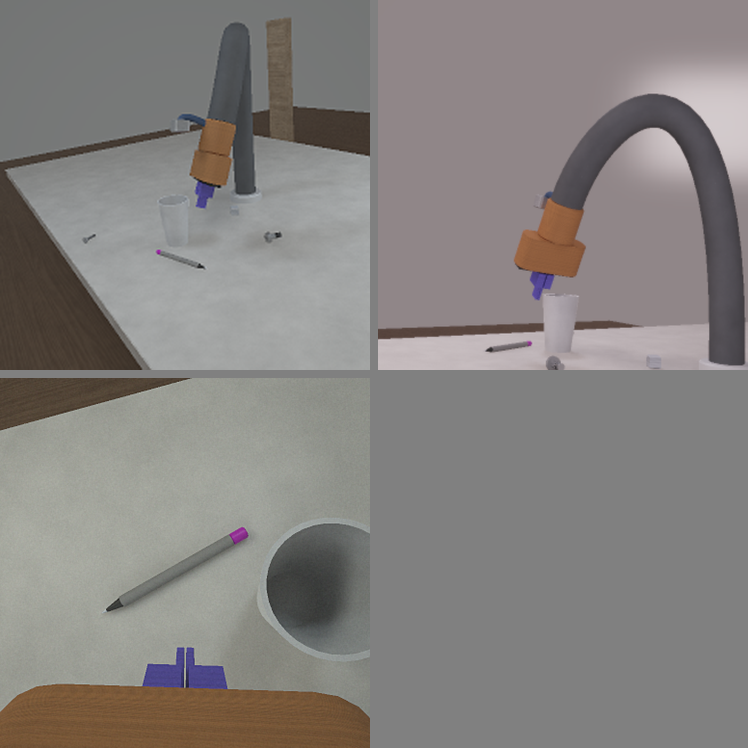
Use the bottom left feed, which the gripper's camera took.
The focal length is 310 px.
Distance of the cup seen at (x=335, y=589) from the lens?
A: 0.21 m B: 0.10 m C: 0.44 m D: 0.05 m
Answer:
A
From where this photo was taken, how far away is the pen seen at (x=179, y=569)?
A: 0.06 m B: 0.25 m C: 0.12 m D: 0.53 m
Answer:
B
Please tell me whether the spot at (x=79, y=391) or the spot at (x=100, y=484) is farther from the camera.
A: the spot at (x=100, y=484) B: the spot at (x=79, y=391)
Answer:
B
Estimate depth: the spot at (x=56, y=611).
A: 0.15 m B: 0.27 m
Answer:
B
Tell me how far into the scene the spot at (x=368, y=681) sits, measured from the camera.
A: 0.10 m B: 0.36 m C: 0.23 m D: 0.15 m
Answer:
C
